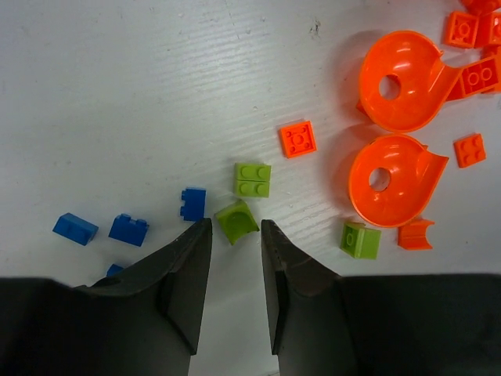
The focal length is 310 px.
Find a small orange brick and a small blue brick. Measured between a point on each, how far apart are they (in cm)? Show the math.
Small orange brick: pixel (468, 148), depth ~ 17.4 cm
Small blue brick: pixel (70, 226), depth ~ 13.9 cm
Gap in the image plane ~ 21.1 cm
Depth gap = 17.4 - 13.9 = 3.5 cm
Distance = sqrt(gap in the image plane**2 + depth gap**2) = sqrt(21.1**2 + 3.5**2) = 21.4 cm
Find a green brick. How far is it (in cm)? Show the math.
Pixel: (236, 218)
Edges: (222, 230), (251, 214)
Size in the image = sqrt((251 - 222)**2 + (230 - 214)**2) = 33 px
True size ~ 1.6 cm
Depth = focal length * true size / size in the image = 310 * 1.6 / 33 = 15.0 cm
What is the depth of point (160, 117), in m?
0.147
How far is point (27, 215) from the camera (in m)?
0.142
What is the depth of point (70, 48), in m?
0.136
